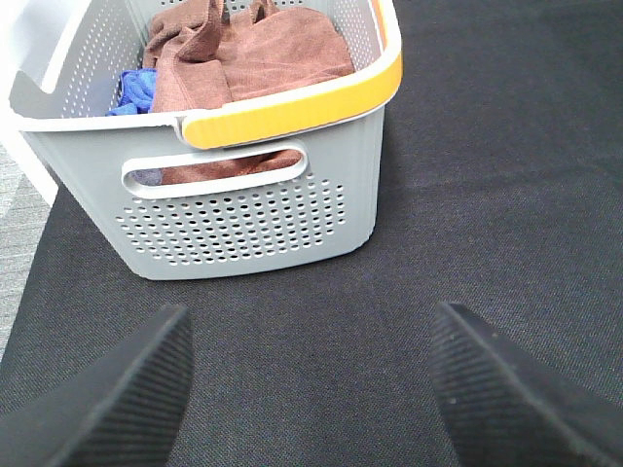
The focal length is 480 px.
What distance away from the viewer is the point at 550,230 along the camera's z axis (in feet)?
1.421

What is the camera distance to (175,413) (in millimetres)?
107

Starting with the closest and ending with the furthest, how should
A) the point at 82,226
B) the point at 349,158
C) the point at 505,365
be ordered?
the point at 505,365 → the point at 349,158 → the point at 82,226

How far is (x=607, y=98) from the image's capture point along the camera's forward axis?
536 millimetres

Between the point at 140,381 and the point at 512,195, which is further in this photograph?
the point at 512,195

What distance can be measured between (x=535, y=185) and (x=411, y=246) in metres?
0.142

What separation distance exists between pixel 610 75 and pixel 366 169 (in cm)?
38.9

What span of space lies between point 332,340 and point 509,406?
316 millimetres

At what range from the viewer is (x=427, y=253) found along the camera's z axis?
431 mm

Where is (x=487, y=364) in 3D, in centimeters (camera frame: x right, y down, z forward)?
(3.3, 2.8, 9.0)

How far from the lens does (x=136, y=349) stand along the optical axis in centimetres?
9.3

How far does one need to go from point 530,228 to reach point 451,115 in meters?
0.169

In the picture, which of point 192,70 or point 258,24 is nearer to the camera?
point 192,70

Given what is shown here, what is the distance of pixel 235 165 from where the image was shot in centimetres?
39.2

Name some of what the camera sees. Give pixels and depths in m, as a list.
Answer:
- blue cloth (134, 89): 0.493 m
- rust-brown towel (248, 53): 0.547 m
- grey perforated basket (254, 215): 0.364 m

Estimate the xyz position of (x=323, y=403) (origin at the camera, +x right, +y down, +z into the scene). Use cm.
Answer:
(1.0, 14.2, 35.7)

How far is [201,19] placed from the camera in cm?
57.0

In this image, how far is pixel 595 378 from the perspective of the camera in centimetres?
35.1
